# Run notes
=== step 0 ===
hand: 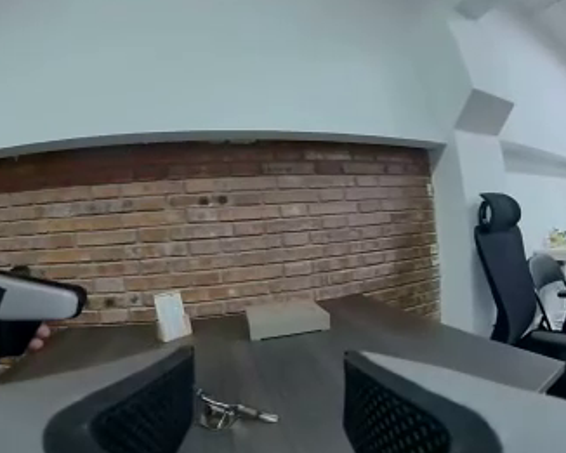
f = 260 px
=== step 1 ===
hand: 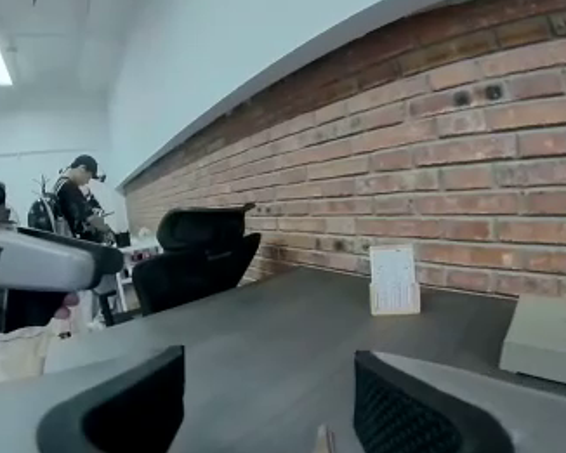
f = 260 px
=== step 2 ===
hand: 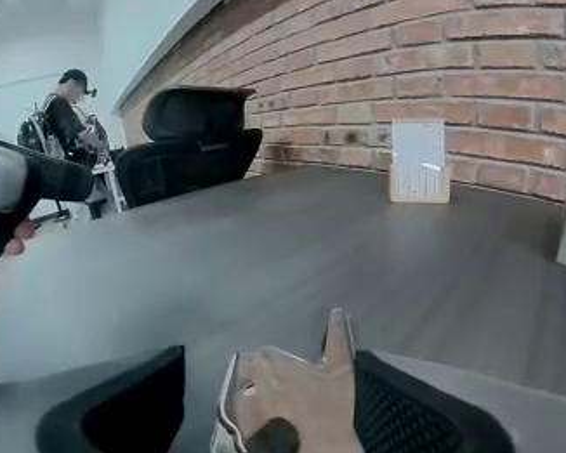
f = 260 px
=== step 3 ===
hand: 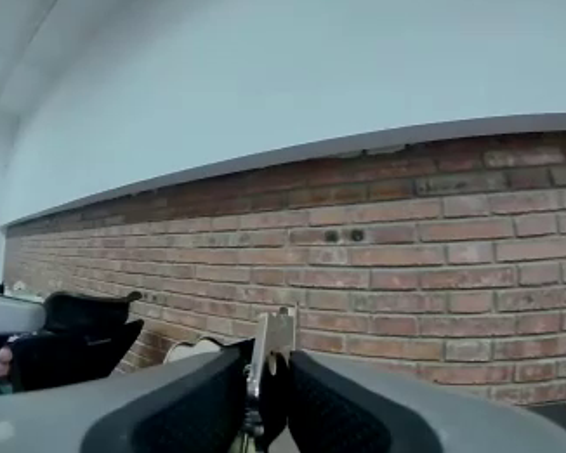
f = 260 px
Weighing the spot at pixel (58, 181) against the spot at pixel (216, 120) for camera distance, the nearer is the spot at pixel (216, 120).
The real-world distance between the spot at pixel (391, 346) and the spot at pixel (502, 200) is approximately 0.451 m.
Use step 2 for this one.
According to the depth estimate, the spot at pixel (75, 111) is 1.354 m from the camera.
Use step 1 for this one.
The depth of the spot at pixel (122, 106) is 2.413 m.
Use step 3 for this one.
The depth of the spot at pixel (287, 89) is 0.694 m.
